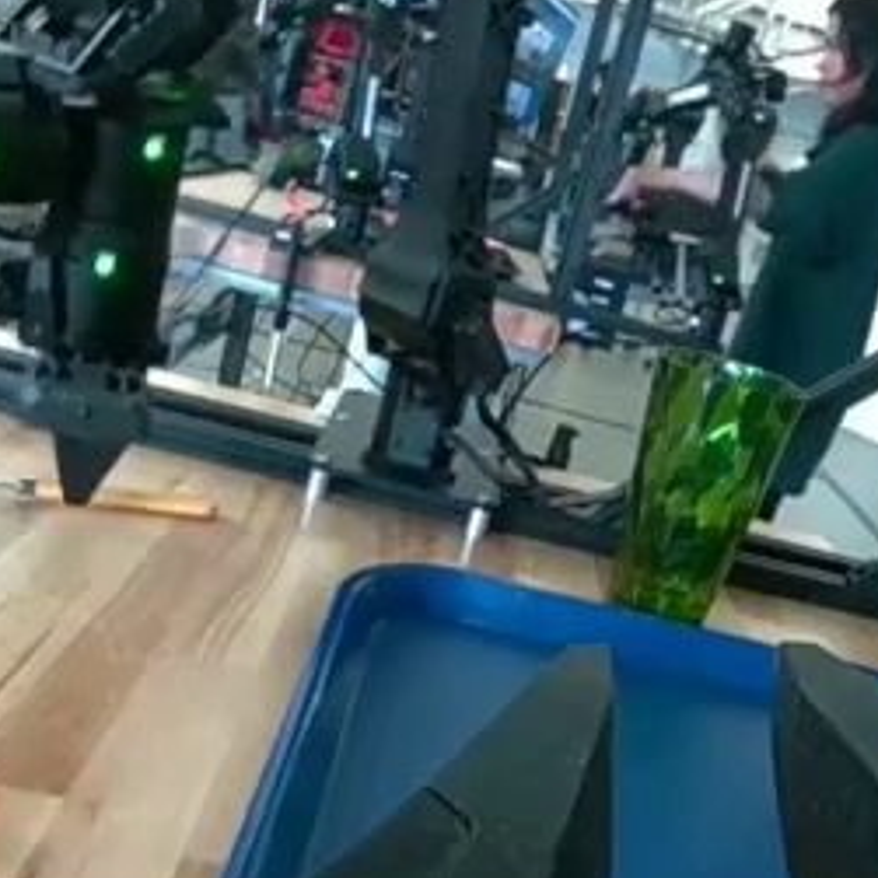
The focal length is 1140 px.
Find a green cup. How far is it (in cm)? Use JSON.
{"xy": [722, 407], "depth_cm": 66.7}
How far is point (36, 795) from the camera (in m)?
0.387
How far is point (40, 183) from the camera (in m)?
0.491
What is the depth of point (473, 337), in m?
0.732
